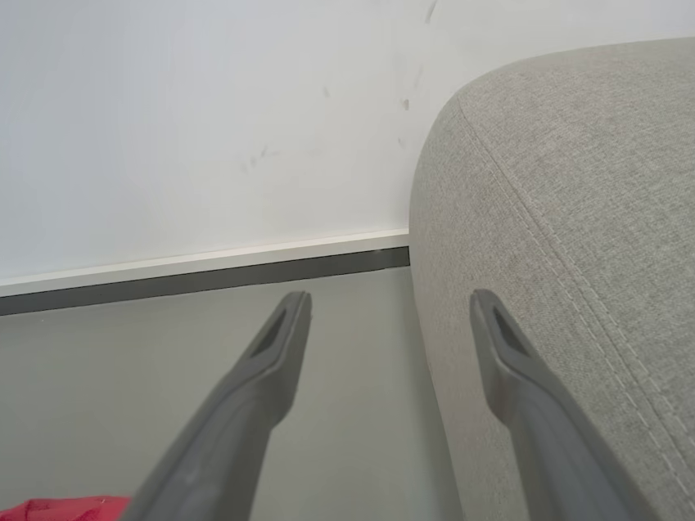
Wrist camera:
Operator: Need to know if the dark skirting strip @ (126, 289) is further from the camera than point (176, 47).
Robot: Yes.
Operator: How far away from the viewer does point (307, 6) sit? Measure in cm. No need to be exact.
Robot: 41cm.
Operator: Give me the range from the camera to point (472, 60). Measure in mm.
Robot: 424mm.
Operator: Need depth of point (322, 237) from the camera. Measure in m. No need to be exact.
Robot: 0.57m.
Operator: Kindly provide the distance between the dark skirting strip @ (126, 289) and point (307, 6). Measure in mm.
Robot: 474mm.
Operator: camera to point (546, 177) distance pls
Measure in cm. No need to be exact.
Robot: 18cm.
